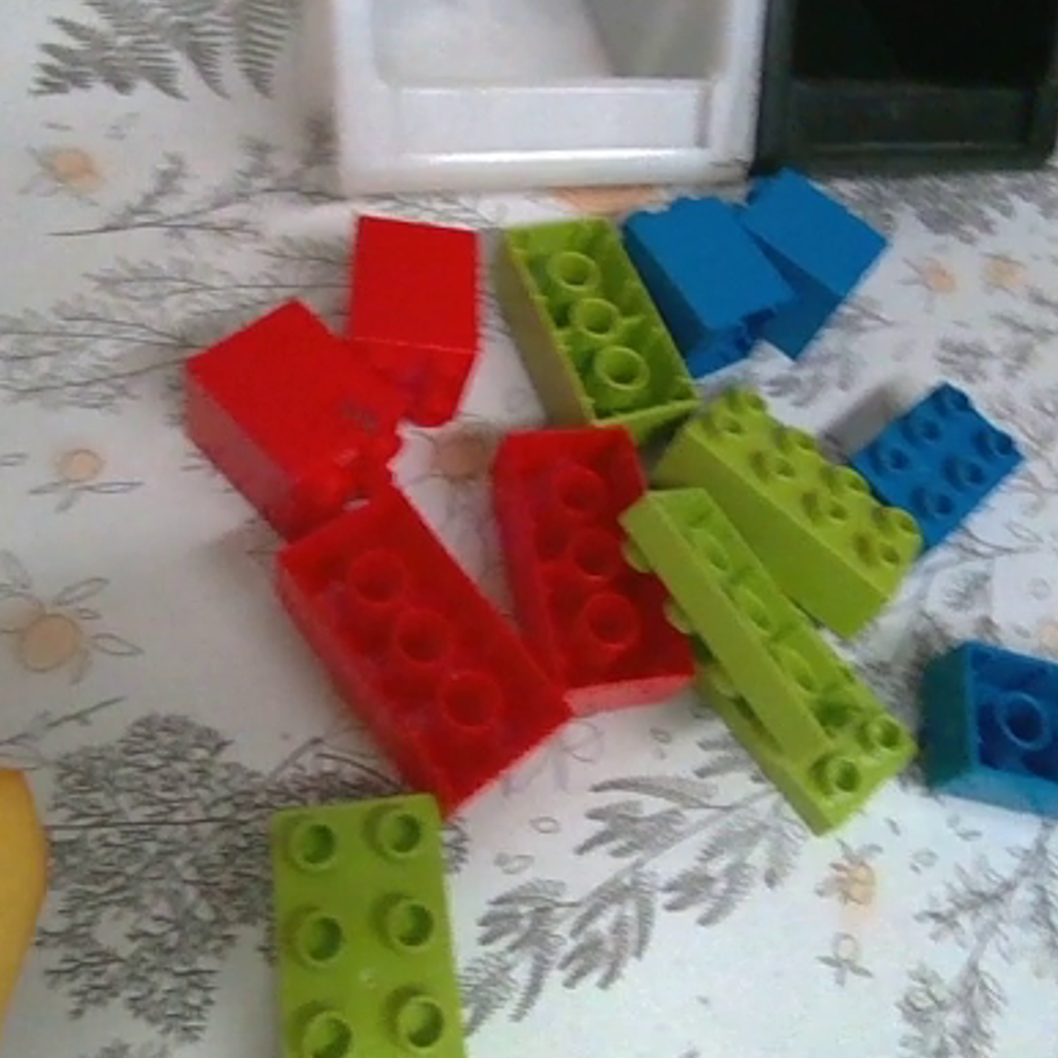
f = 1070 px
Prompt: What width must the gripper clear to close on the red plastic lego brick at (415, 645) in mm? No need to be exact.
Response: roughly 35 mm

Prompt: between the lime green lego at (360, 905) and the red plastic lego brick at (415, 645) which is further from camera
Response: the red plastic lego brick

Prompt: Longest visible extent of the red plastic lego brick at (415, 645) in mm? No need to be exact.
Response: roughly 63 mm

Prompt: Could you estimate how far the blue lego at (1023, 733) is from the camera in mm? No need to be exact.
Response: roughly 253 mm

